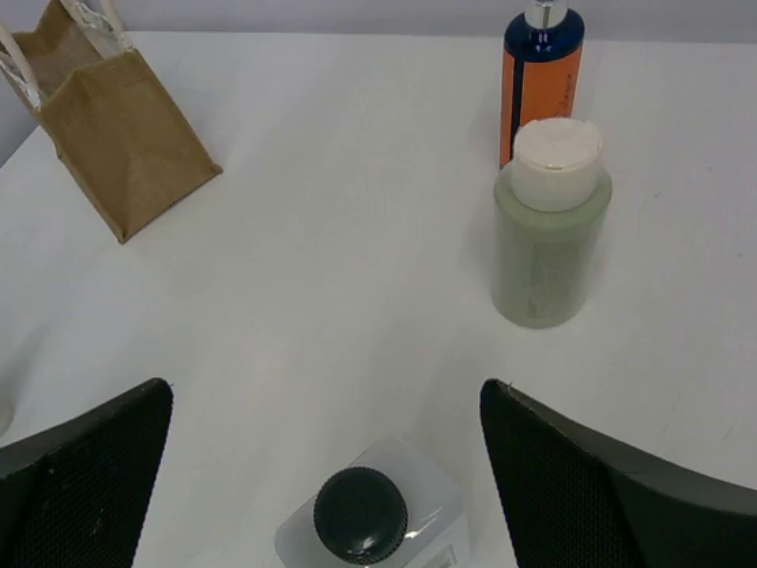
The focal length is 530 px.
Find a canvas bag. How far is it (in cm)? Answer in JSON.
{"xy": [125, 142], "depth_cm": 55.5}
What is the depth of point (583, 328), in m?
0.399
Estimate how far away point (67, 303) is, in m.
0.547
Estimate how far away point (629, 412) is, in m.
0.359
